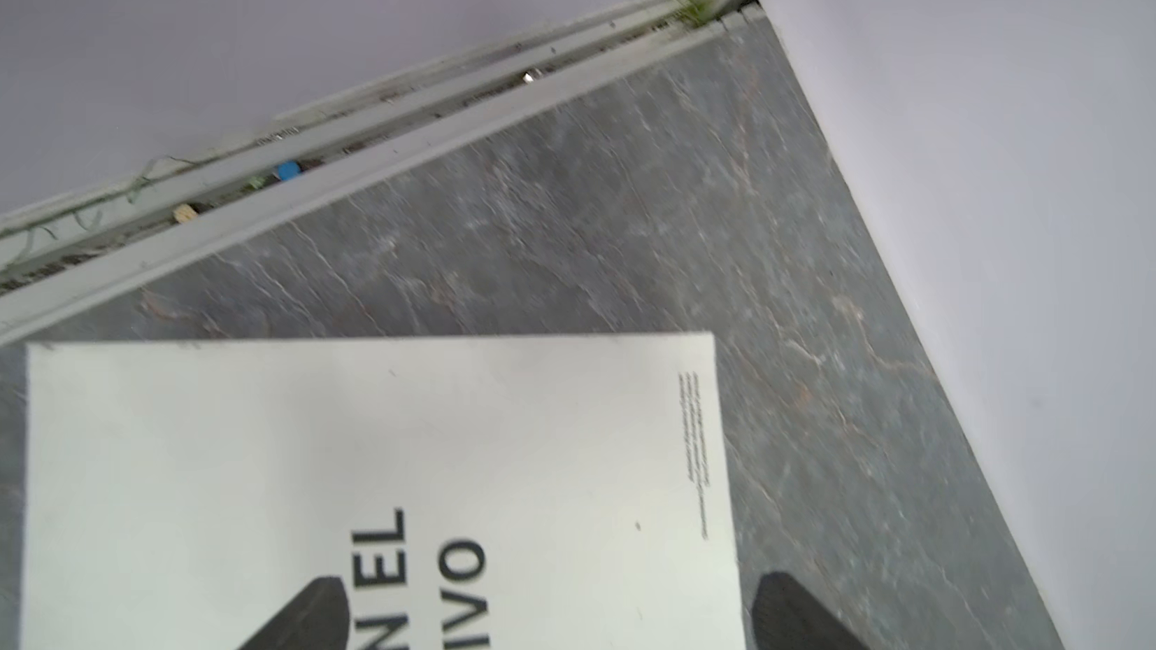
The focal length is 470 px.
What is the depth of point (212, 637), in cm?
12.1
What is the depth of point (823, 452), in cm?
30.8
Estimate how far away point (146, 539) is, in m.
0.117
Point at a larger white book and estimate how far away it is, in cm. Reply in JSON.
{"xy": [214, 464], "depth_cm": 12.5}
